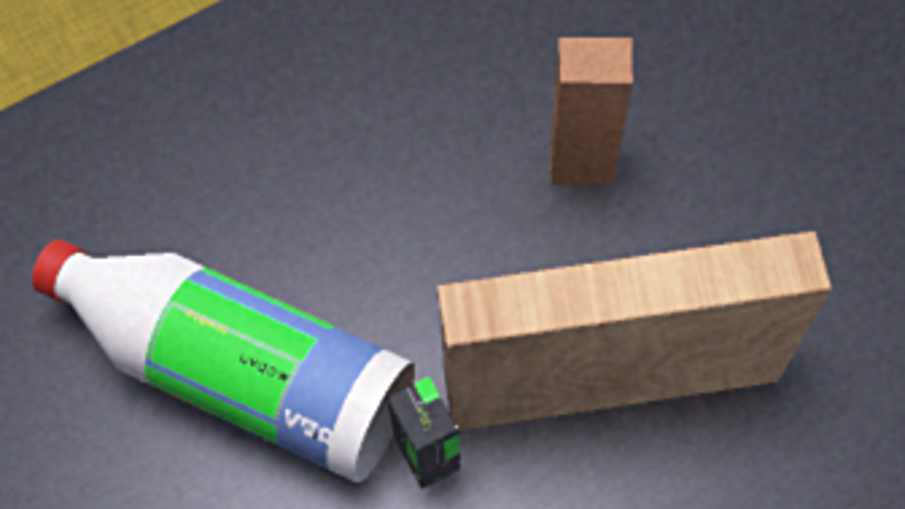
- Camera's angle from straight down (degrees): 26
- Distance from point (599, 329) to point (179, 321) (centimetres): 21
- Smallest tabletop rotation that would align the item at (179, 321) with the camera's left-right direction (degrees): 27
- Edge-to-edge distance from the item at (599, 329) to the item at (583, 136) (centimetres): 10
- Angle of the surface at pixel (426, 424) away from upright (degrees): 89
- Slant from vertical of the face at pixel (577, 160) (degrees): 0
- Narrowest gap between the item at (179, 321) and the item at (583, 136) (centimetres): 14
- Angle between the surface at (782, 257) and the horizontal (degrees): 0
